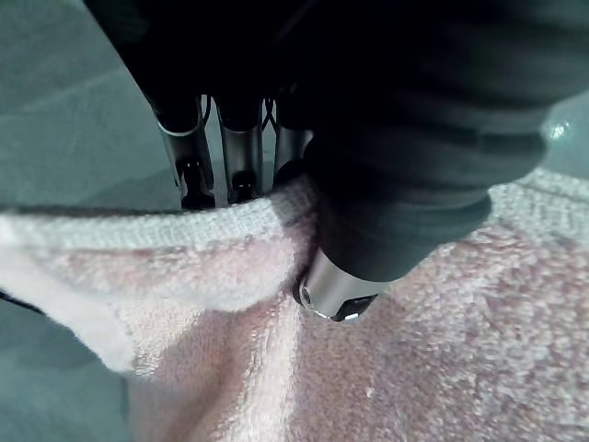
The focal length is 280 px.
Which sits closer to the camera, the spot at pixel (89,246) or the spot at pixel (369,420), in this frame?
The spot at pixel (89,246).
the depth at the spot at pixel (545,110)?
5 cm.
If you stretched a string from the spot at pixel (142,332) straight to the spot at pixel (340,374), how long would it be?
8 cm.
Which is nearer in depth, the spot at pixel (150,245) or the spot at pixel (192,314)?
The spot at pixel (150,245).
I want to know how far the spot at pixel (340,374) is from the camera.
10 cm.
I'd like the distance from the camera to the spot at pixel (142,332).
12 cm.
